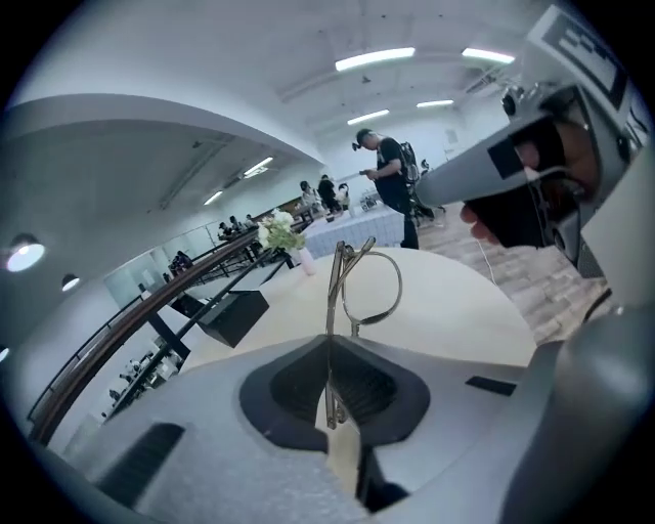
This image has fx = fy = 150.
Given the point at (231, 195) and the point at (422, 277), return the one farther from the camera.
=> The point at (231, 195).
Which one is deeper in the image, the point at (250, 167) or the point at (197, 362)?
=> The point at (250, 167).
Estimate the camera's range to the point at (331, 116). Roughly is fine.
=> About 3.5 metres.
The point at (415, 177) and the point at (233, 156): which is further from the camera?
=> The point at (233, 156).
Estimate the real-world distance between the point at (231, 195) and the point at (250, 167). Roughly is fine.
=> About 1.4 metres.
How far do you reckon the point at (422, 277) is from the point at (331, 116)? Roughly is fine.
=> About 5.2 metres.
